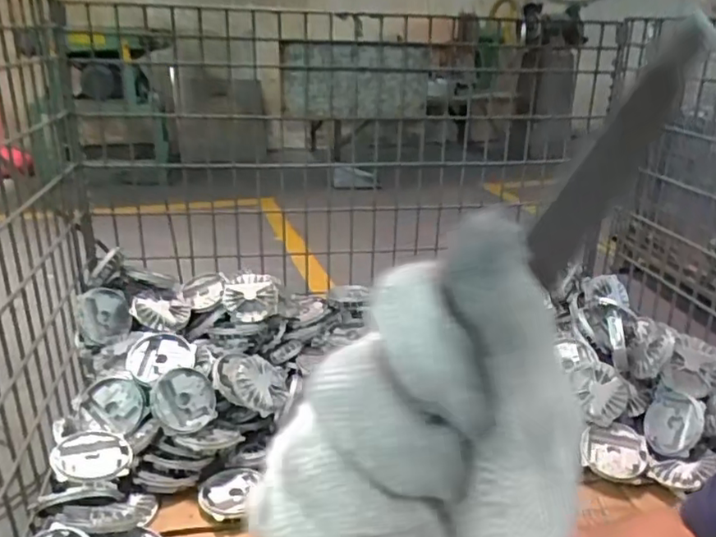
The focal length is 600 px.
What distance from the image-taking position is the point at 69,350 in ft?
3.68

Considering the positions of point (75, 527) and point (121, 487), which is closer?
point (75, 527)

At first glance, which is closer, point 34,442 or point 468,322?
point 468,322

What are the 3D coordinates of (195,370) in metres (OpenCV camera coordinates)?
(-0.287, 0.180, 1.068)

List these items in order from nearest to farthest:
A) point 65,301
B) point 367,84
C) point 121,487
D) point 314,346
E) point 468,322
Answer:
point 468,322 → point 121,487 → point 65,301 → point 314,346 → point 367,84

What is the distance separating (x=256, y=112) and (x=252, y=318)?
796 millimetres

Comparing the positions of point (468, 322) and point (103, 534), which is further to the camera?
point (103, 534)

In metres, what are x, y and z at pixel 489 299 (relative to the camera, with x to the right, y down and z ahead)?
(0.037, 0.009, 0.167)

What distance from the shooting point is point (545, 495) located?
0.18 m

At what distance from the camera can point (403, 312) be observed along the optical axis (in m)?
0.17

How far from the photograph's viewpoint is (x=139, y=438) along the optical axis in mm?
1001

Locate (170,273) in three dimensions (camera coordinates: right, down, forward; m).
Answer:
(-0.420, 0.012, 1.354)

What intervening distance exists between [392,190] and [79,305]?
2.369 feet

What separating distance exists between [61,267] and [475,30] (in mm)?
1009

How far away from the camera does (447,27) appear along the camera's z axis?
120.4 centimetres

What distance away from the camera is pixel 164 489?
3.141ft

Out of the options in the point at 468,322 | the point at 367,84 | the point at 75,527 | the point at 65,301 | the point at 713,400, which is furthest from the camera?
the point at 367,84

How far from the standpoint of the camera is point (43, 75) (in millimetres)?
1091

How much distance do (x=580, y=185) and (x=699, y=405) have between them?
0.97 m

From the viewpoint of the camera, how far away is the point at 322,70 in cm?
142.8

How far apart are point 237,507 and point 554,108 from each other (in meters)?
1.01

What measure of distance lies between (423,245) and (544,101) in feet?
1.38

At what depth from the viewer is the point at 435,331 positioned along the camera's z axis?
0.17 metres
